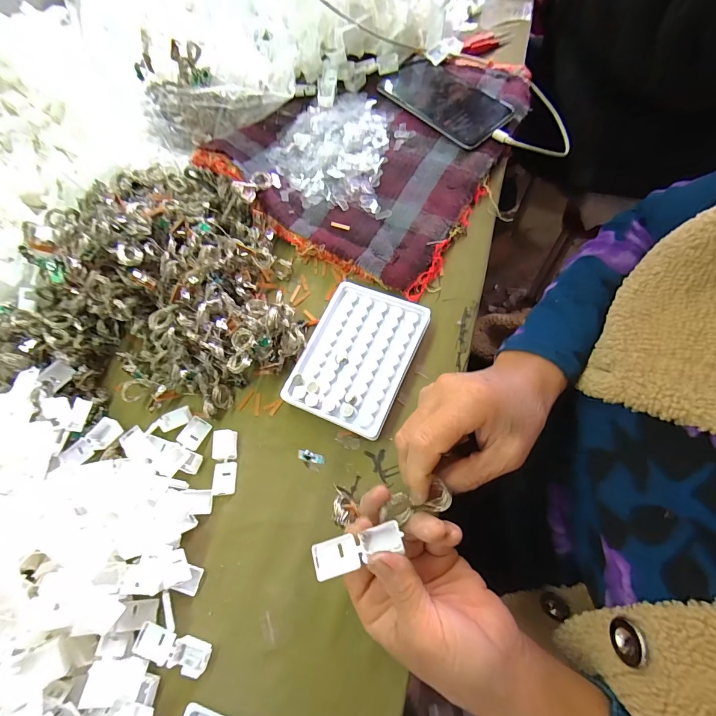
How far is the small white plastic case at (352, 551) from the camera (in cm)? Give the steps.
Edge pixels: (313, 565), (404, 534)
Physical span ≈ 5.9 cm
Apparent span = sqrt((404 - 313)^2 + (565 - 534)^2) = 96 px
Focal length ≈ 380 px
Depth = focal length * physical span / apparent span = 380 * 5.9 / 96 = 23.4 cm
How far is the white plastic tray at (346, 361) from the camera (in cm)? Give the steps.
Edge pixels: (384, 293), (327, 421)
Physical span ≈ 12.9 cm
Apparent span = sqrt((384 - 327)^2 + (421 - 293)^2) = 140 px
Depth = focal length * physical span / apparent span = 380 * 12.9 / 140 = 35.0 cm
